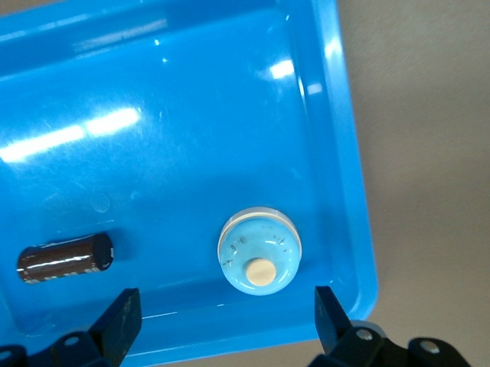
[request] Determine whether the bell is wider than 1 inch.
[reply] yes
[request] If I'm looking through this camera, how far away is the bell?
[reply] That's 7.9 inches.
